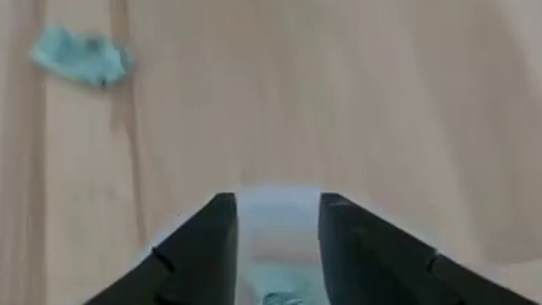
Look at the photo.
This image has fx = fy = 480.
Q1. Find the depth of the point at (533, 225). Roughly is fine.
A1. 207 millimeters

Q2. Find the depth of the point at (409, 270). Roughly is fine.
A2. 72 millimeters

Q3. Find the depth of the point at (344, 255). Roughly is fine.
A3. 89 millimeters

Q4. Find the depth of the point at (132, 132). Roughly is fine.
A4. 229 millimeters

